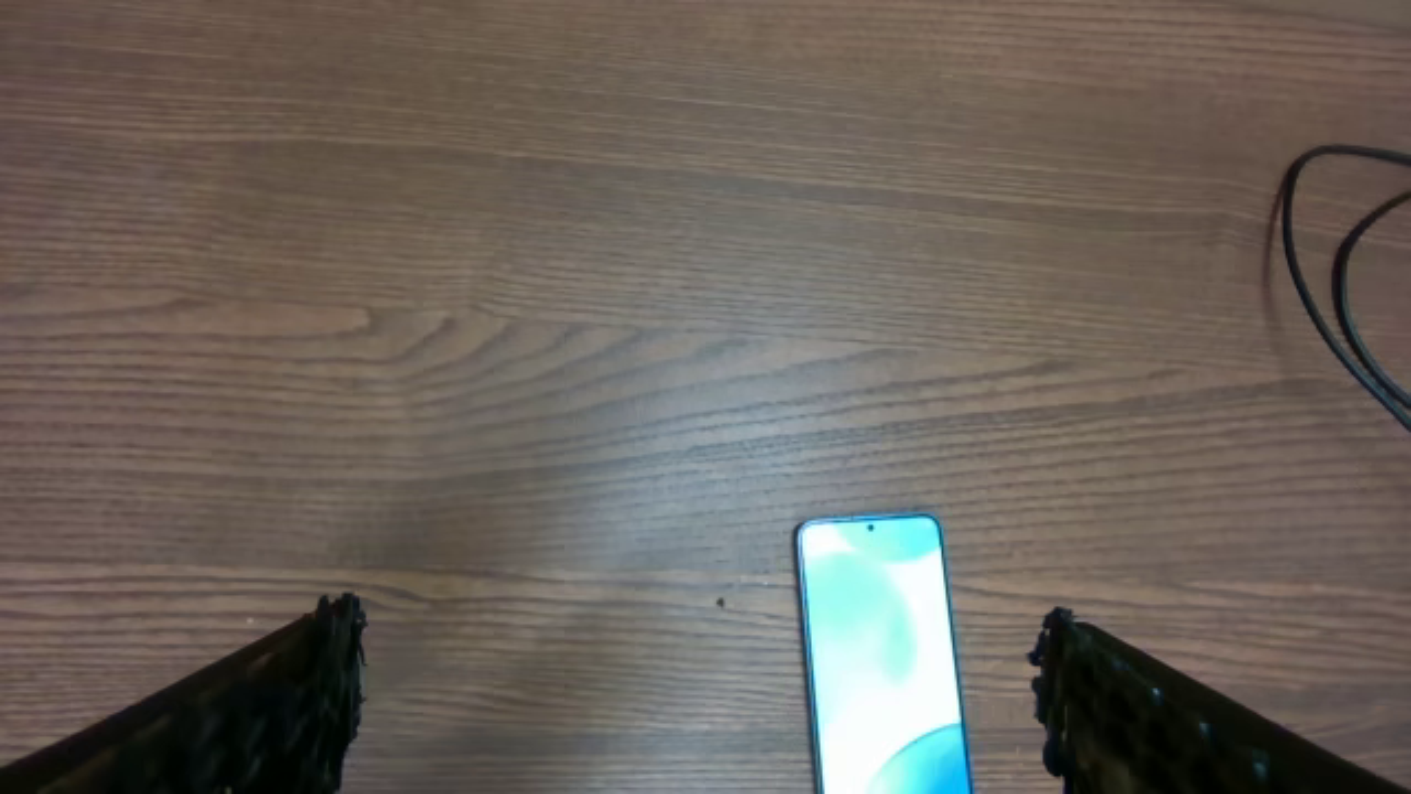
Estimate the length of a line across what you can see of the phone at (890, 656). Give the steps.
True span ≈ 7.3 cm
Edges: (808, 663), (953, 651)
Span in the image = √((953 - 808)² + (663 - 651)²) = 145 px
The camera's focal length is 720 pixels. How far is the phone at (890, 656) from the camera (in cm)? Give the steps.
Distance from the camera = focal length · true span / span in the image = 720 · 7.3 / 145 = 36.2 cm
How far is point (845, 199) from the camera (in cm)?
39.9
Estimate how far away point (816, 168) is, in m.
0.400
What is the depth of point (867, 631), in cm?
34.5
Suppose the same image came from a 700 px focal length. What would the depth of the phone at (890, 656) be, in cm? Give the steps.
Distance from the camera = focal length · true span / span in the image = 700 · 7.3 / 145 = 35.2 cm
